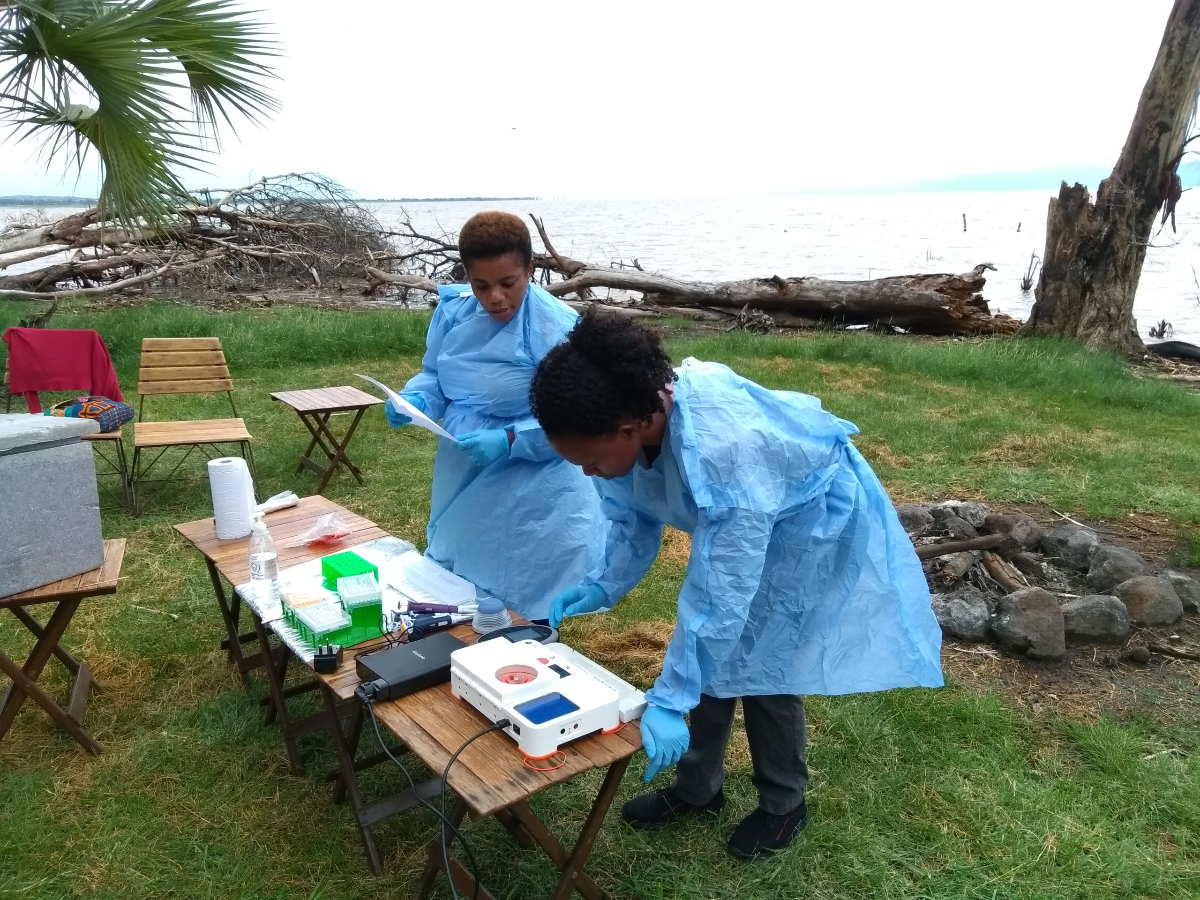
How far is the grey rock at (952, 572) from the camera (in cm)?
365.2
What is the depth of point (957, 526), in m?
3.90
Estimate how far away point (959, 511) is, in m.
4.06
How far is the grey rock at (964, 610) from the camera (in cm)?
337.9
